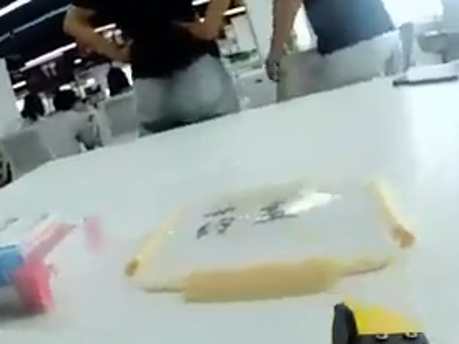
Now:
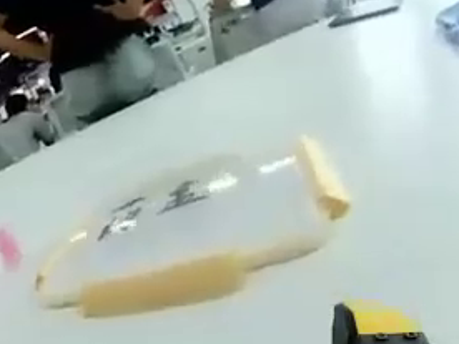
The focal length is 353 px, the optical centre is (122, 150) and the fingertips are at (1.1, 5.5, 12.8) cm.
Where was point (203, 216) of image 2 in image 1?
[293, 231]
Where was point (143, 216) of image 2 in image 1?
[238, 224]
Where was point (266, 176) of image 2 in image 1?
[344, 205]
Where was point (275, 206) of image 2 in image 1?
[355, 231]
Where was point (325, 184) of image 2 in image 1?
[397, 218]
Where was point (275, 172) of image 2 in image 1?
[351, 202]
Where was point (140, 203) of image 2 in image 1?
[232, 213]
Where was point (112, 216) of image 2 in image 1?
[205, 220]
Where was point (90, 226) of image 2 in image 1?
[181, 225]
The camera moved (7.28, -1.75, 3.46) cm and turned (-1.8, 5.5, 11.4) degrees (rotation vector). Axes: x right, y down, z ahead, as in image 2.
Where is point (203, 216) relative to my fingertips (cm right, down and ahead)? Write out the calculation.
Match in image 1: (293, 231)
Lens distortion: too large to triangulate
Depth by eye ≈ 26.2 cm
Right of the camera ≈ 6.2 cm
Down from the camera ≈ 5.1 cm
Offset = (right, down, depth) − fingertips = (6.2, 5.1, 26.2) − (1.1, 5.5, 12.8) = (5.1, -0.4, 13.4) cm
If I closed now, would that point be between the fingertips? no
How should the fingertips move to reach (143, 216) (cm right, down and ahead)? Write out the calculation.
Match in image 1: (238, 224)
Lens distortion: too large to triangulate
Depth by eye ≈ 30.9 cm
Right of the camera = (x − centre x) × depth / focal length = (143 − 122) × 30.9 / 353 = 1.8 cm
Down from the camera = (y − centre y) × depth / focal length = (216 − 150) × 30.9 / 353 = 5.8 cm
Offset = (right, down, depth) − fingertips = (1.8, 5.8, 30.9) − (1.1, 5.5, 12.8) = (0.7, 0.3, 18.1) cm
If I closed now, would that point be between the fingertips? no
